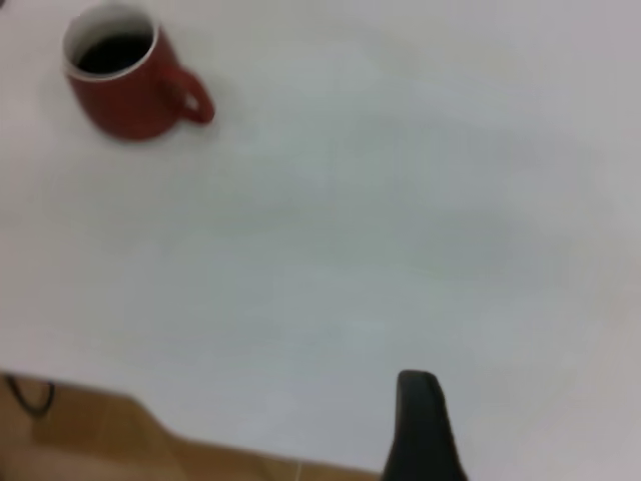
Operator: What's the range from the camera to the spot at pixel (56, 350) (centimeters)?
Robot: Roughly 48.6 cm.
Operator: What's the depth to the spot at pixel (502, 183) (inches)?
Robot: Roughly 21.1 in.
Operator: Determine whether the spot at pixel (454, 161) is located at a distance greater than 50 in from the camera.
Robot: No.
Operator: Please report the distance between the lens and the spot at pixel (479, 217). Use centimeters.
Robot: Roughly 52.4 cm.
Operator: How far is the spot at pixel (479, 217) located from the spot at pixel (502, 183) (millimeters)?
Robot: Roughly 40 mm.
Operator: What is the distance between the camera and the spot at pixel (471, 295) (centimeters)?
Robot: Roughly 49.8 cm.
